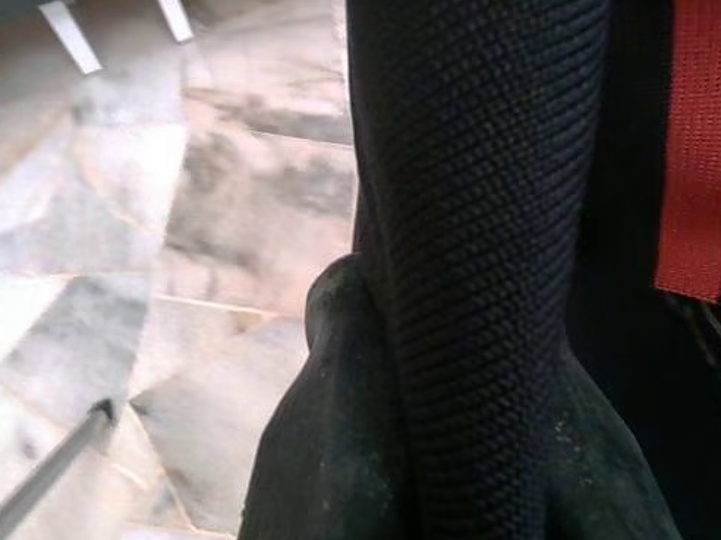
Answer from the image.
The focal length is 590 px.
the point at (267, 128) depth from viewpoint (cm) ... 102.6
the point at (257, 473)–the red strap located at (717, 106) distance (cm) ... 8.8
